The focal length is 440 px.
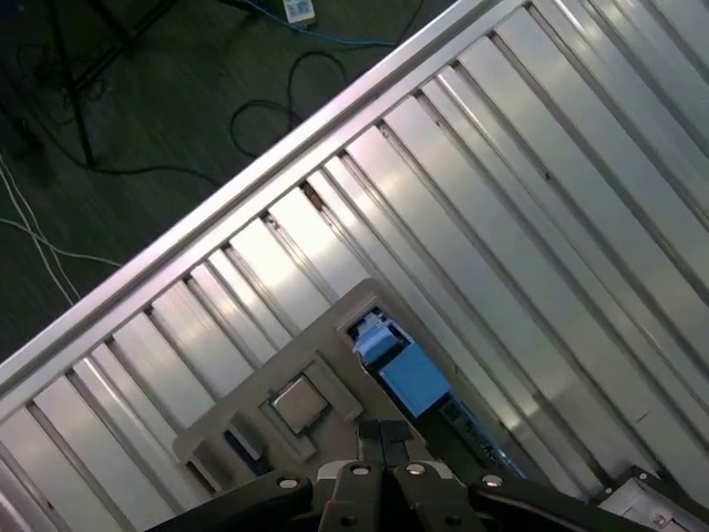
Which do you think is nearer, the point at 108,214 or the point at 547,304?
the point at 547,304

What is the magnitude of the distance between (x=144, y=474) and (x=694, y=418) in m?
0.447

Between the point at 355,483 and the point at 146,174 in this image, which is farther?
the point at 146,174

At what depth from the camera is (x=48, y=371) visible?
34.6 cm

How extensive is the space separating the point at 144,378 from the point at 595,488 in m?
0.375

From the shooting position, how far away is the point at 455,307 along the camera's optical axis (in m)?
0.355

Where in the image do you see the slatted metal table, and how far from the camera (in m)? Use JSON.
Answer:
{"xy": [532, 222], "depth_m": 0.359}

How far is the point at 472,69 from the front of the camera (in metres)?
0.362

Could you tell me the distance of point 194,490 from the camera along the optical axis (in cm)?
34.7

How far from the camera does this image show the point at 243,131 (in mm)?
1201

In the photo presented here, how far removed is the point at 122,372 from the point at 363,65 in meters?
1.107

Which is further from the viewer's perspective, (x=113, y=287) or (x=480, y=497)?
(x=113, y=287)

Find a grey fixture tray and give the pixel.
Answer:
[334,334]

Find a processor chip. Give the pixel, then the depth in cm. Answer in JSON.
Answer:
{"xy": [294, 405], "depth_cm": 33.1}

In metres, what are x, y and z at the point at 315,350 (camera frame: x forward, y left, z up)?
(0.340, 0.028, -0.062)

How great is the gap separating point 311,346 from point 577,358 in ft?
0.706

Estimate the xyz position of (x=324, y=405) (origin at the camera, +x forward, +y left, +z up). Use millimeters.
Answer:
(335, 21, -102)

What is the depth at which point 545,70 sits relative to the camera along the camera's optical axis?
363mm

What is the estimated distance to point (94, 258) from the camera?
1185mm

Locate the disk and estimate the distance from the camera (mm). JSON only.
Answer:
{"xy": [404, 371], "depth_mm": 193}

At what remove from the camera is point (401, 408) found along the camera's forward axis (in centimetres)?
19.4
